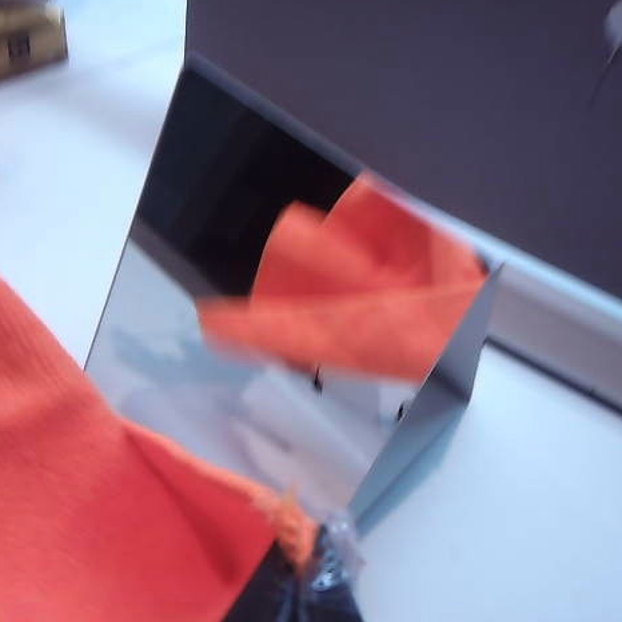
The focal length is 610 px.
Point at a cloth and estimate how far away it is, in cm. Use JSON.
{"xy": [363, 288], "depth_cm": 29.4}
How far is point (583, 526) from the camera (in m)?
0.440
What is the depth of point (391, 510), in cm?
41.0
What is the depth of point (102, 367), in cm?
40.6
